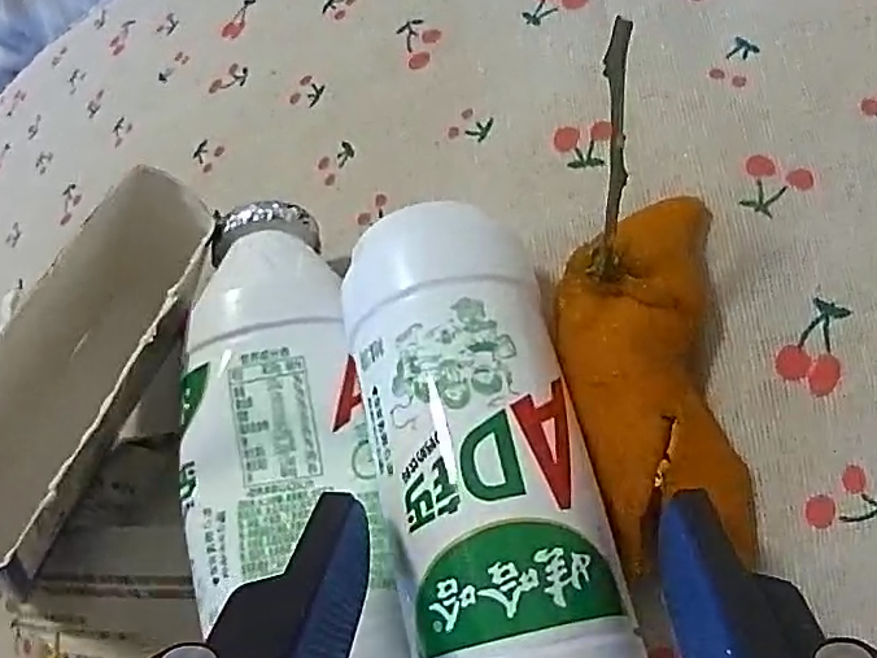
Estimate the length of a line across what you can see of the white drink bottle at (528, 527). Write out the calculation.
Actual span ≈ 3.2 cm
Opposite edges: (401, 560), (602, 509)
Span in pixels = √((602 − 401)² + (560 − 509)²) = 207 px
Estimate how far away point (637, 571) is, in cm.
12.7
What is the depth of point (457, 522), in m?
0.117
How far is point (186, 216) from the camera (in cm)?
16.9
